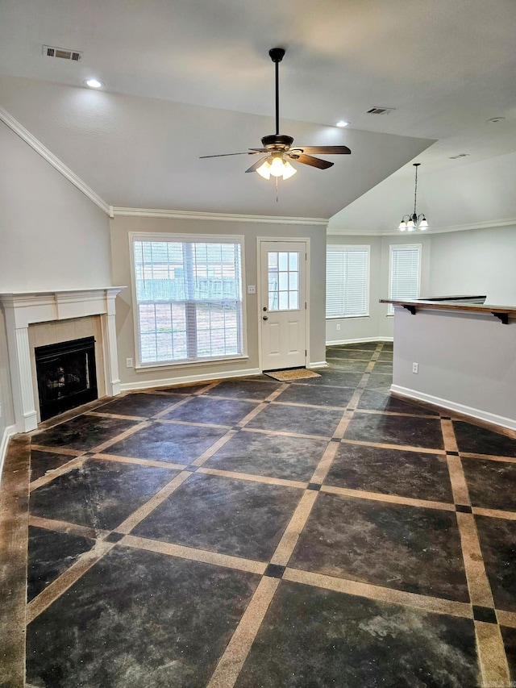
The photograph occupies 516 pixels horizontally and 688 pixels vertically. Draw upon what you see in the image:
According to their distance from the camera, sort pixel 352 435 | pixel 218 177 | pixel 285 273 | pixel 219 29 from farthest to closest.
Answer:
1. pixel 285 273
2. pixel 218 177
3. pixel 352 435
4. pixel 219 29

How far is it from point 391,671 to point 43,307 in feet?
13.9

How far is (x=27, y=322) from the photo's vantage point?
13.6 ft

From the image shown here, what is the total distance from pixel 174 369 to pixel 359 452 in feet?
10.7

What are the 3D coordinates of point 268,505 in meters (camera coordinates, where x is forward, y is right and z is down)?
(2.78, 0.07, 1.08)

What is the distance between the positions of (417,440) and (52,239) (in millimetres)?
4219

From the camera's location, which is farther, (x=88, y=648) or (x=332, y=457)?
(x=332, y=457)

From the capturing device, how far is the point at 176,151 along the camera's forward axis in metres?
4.45

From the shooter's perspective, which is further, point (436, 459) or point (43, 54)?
point (436, 459)

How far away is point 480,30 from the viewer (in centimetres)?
258

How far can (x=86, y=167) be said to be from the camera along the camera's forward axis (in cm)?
453

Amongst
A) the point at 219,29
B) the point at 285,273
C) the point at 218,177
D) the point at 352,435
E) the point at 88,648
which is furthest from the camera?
the point at 285,273

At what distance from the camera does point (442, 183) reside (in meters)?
6.90

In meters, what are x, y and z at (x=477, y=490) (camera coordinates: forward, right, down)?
(2.90, 1.54, 1.03)

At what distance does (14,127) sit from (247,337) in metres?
3.84

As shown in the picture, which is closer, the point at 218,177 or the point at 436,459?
the point at 436,459

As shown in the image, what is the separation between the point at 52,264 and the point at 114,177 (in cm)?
124

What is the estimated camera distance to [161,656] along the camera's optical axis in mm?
1676

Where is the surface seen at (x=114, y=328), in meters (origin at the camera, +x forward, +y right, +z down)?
(5.42, -1.88, -0.20)

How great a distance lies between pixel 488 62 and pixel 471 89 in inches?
18.3

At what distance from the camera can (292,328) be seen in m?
6.70

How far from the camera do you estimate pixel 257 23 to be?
2.49 meters

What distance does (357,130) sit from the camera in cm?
447
